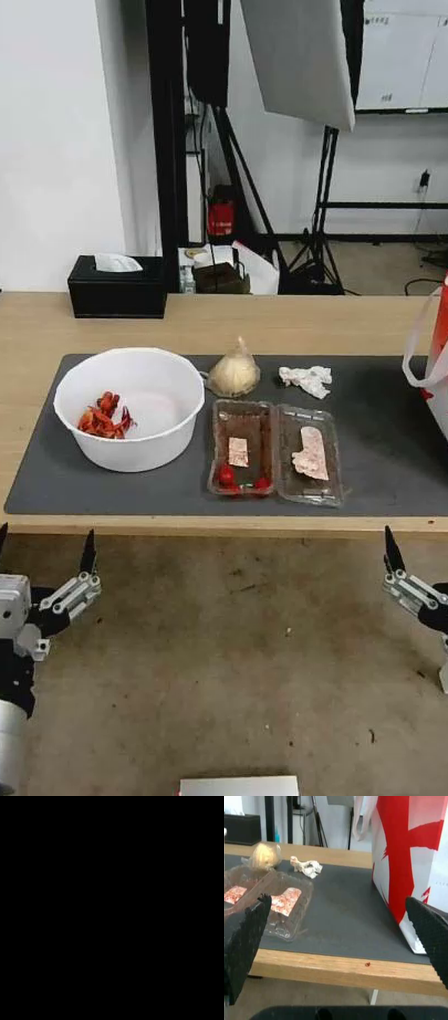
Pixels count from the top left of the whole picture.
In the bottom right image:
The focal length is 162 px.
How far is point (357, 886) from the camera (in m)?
0.483
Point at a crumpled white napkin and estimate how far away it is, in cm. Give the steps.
Pixel: (306, 867)
Endpoints: (290, 859), (320, 872)
Apparent size = sqrt((320 - 290)^2 + (872 - 859)^2) = 33 px
Actual size: about 10.1 cm
Distance = focal length * actual size / apparent size = 162 * 10.1 / 33 = 49.6 cm
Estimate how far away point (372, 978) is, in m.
0.255
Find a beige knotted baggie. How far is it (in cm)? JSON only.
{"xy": [263, 856], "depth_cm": 48.6}
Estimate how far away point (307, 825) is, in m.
2.122
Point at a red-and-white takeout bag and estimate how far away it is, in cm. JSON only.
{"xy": [431, 848], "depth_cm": 24.1}
